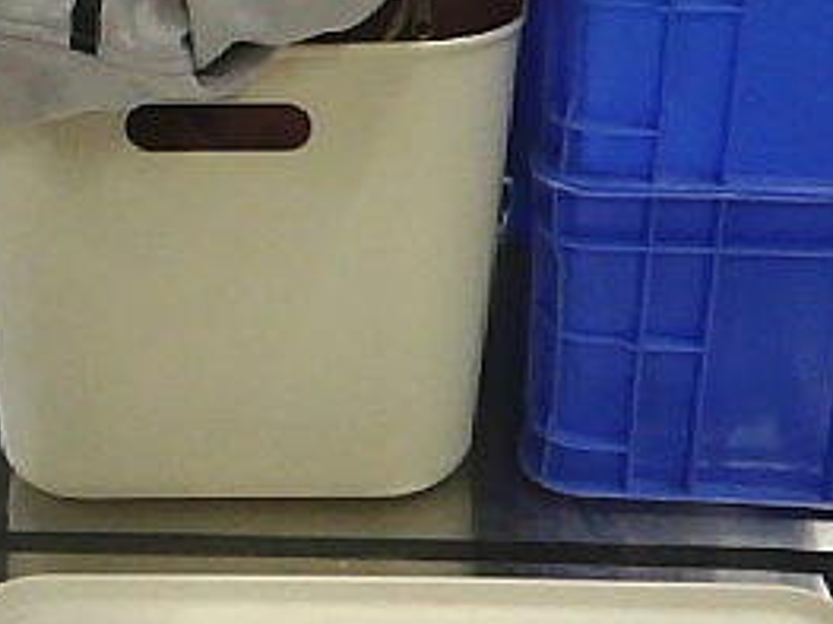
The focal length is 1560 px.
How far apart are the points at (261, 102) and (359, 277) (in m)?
0.089
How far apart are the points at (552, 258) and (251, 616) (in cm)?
20.6
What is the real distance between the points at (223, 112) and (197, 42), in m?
0.115
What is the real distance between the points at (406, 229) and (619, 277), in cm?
10.0
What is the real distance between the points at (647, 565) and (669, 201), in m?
0.164
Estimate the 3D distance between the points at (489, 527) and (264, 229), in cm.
18.2
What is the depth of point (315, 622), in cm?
66.0
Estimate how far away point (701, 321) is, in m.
0.690
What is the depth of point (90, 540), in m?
0.736
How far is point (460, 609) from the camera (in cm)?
65.9
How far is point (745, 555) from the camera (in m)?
0.713
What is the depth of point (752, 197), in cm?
66.0
